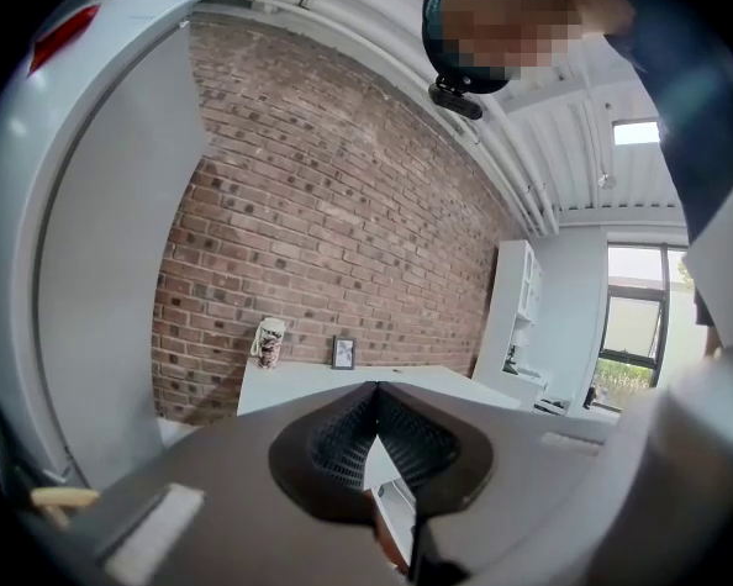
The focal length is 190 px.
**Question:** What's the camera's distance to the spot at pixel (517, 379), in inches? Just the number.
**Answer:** 43.5

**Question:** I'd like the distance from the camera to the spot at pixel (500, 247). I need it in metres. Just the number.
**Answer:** 1.438

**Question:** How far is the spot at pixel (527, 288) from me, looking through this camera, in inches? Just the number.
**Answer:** 52.3

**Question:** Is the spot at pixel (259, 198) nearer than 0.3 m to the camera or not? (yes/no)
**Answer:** No

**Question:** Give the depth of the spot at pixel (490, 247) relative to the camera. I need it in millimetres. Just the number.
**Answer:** 1479

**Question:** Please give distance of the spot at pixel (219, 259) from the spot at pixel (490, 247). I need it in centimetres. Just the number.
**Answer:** 191.2

